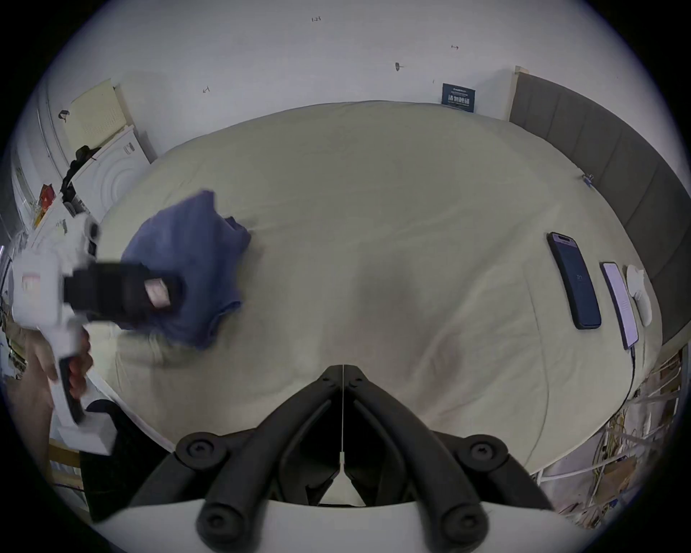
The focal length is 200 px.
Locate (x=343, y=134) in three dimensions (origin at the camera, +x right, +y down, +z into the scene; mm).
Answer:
(-4, -332, 401)

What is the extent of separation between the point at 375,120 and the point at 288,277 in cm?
52.8

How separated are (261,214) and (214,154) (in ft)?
1.476

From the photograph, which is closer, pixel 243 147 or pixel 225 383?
pixel 225 383

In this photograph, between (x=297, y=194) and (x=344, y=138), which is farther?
(x=344, y=138)

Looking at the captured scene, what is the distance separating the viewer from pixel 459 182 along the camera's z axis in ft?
0.868

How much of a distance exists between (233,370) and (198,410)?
59mm

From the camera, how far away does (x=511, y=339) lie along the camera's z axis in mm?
142

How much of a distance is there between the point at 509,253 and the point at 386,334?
17.9cm

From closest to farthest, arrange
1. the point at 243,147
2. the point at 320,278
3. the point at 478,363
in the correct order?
the point at 478,363, the point at 320,278, the point at 243,147

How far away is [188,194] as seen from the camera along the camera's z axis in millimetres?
332

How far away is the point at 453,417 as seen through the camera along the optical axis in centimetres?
11.7

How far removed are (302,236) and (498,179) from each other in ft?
1.126

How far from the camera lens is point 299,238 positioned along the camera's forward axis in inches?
8.89

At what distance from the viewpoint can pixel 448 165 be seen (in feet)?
0.963

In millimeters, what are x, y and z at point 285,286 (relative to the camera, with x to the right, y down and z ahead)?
(-58, 9, 194)

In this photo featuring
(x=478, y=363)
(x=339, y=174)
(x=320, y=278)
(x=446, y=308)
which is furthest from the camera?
(x=339, y=174)

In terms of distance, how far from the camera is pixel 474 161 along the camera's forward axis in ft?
0.992

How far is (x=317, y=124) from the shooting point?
47.4 cm

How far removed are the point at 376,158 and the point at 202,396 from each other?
1.338ft

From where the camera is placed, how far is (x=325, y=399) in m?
0.075

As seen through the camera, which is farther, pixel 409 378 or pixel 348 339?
pixel 348 339

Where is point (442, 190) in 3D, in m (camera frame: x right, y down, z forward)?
(0.138, -0.124, 0.256)
